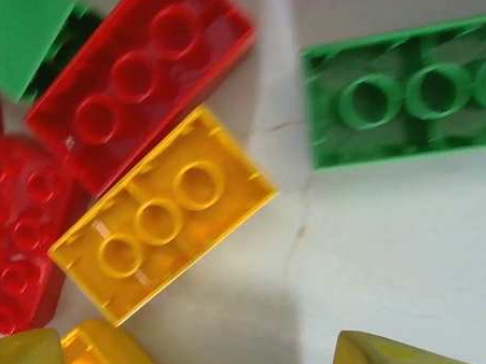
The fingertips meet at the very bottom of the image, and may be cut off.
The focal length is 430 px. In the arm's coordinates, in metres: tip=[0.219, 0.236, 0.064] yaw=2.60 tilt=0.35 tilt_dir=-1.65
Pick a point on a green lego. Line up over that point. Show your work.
Green lego: pixel (4, 18)
Going straight down, the gripper lands at: (222, 275)
Error right in the picture ~ -0.054 m
Error up in the picture ~ 0.077 m
Picture right, in the arm's axes = (cos(yaw), sin(yaw)) = (cos(2.60), sin(2.60)) = (-0.857, 0.516)
Picture up, in the arm's axes = (-sin(yaw), cos(yaw)) = (-0.516, -0.857)
Move = error right * picture right + error up * picture up = -0.054 * (-0.857, 0.516) + 0.077 * (-0.516, -0.857) = (0.007, -0.094) m
Target = tip + move = (0.219, 0.236) + (0.007, -0.094) = (0.226, 0.142) m
Distance to move = sqrt(0.007**2 + (-0.094)**2) = 0.094 m
Lined up before moving (within 0.02 m)? 0.094 >= 0.02, so no
